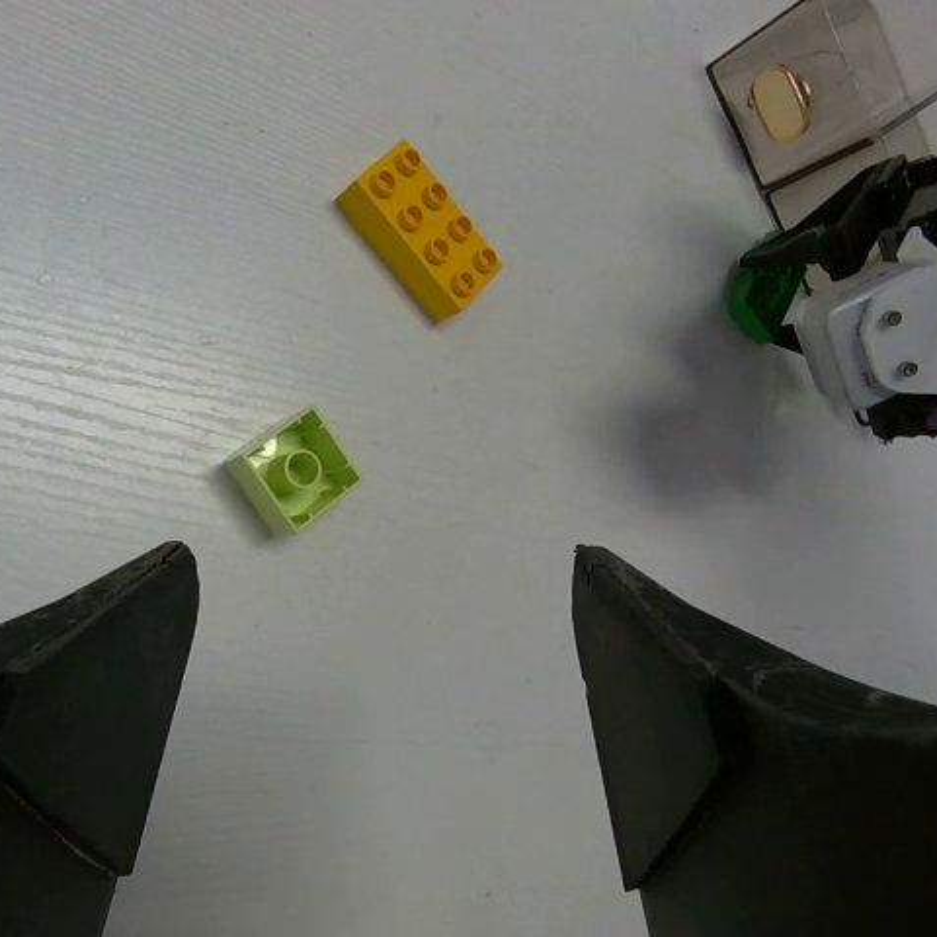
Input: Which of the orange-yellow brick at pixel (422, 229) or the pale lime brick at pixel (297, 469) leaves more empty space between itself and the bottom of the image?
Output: the orange-yellow brick
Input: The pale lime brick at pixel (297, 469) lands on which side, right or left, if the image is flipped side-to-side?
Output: right
